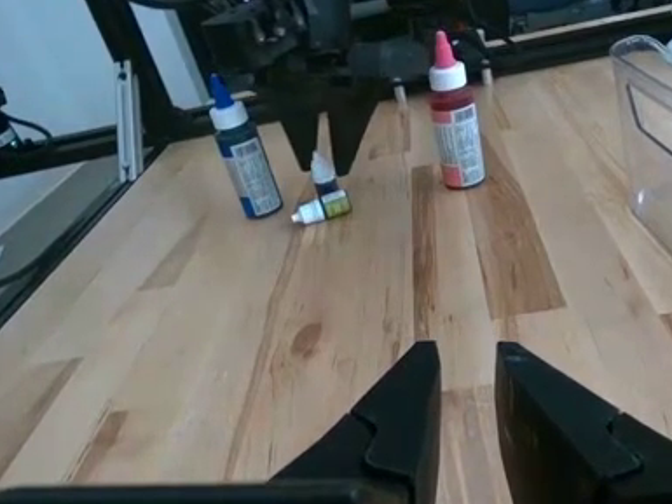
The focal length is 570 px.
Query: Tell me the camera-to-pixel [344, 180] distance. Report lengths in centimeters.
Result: 53.5
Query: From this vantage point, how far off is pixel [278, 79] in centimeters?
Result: 42.5
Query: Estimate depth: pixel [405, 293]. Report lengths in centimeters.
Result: 35.6
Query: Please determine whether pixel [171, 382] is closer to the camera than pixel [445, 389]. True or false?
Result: False
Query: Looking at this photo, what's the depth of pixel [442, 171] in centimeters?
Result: 46.2
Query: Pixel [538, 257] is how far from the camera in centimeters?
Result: 34.9
